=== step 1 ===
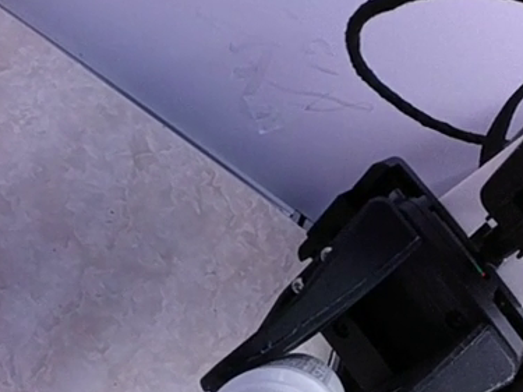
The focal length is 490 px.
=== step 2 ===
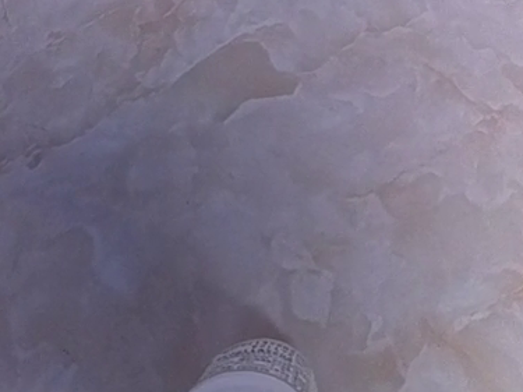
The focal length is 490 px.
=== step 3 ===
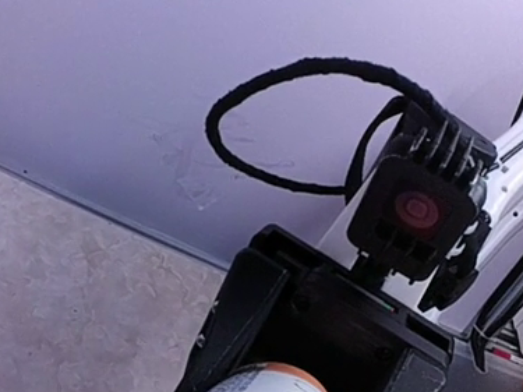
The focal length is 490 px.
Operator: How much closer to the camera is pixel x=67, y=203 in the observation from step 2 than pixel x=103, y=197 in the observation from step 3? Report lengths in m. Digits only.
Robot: 0.558
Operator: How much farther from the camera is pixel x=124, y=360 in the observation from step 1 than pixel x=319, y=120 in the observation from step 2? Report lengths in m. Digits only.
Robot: 0.206
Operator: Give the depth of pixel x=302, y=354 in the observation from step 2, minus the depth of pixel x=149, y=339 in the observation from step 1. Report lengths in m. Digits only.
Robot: -0.252
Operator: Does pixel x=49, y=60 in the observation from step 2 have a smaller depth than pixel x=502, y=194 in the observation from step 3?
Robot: Yes
